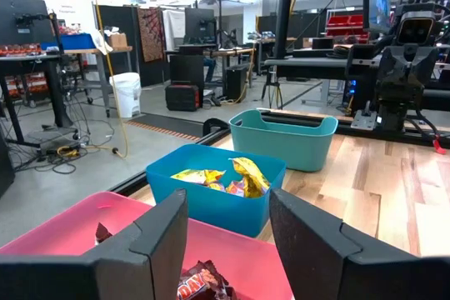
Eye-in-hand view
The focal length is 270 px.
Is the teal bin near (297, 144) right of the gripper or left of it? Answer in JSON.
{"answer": "right"}
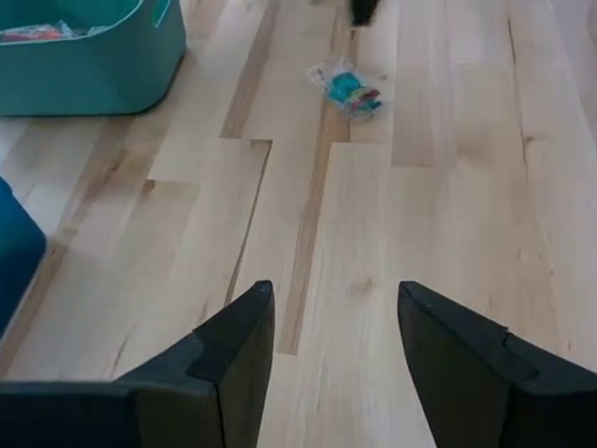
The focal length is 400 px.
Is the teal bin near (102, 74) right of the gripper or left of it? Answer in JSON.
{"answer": "left"}
